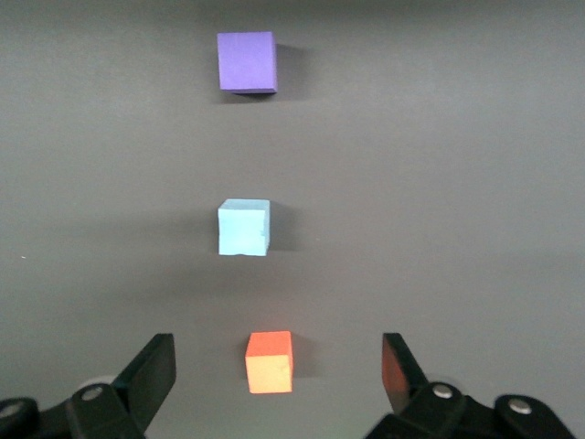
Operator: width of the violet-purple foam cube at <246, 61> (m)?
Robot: 0.06
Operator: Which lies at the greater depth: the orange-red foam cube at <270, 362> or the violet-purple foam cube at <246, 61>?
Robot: orange-red foam cube
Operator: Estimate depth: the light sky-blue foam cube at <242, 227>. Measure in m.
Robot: 0.44
